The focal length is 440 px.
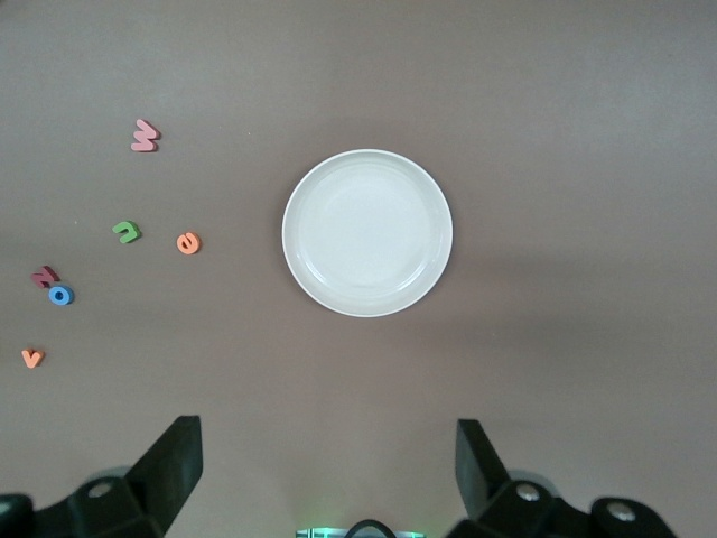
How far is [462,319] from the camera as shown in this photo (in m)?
0.558

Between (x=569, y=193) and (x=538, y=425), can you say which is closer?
(x=569, y=193)

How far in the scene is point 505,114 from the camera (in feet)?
1.619

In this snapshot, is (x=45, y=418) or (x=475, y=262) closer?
(x=475, y=262)

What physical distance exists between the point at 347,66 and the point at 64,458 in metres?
0.656

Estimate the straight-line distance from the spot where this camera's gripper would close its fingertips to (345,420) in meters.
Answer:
0.458

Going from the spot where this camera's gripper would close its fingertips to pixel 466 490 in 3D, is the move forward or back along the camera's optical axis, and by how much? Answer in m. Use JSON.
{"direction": "back", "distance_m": 0.030}

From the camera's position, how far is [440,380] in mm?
580

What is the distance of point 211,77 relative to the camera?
0.481 metres

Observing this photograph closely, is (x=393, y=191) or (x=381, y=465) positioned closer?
(x=393, y=191)

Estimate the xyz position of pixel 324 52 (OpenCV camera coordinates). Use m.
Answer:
(-0.041, -0.241, 0.475)

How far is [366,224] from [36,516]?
1.448 feet

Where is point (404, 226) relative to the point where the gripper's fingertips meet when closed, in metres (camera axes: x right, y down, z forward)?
(0.063, -0.112, 0.359)

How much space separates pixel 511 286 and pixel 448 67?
0.887 feet

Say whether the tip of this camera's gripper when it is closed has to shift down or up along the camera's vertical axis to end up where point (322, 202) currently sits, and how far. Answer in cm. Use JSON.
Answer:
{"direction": "up", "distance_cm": 14.1}

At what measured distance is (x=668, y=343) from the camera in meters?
0.567

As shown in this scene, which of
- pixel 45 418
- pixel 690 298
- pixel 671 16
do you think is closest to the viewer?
pixel 671 16

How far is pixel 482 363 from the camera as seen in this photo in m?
0.574

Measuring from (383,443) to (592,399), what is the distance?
0.959 feet

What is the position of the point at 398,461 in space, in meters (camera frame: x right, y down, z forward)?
(0.052, 0.271, 0.614)

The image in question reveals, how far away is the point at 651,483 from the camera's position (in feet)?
2.049

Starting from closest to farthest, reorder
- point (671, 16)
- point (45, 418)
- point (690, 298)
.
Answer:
point (671, 16)
point (690, 298)
point (45, 418)

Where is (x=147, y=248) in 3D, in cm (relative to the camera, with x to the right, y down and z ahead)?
(-26.4, -2.8, 53.2)

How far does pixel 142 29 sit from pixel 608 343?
676 mm

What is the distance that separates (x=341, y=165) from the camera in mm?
494

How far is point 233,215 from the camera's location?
1.714 ft

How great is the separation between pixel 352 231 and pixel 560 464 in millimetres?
450
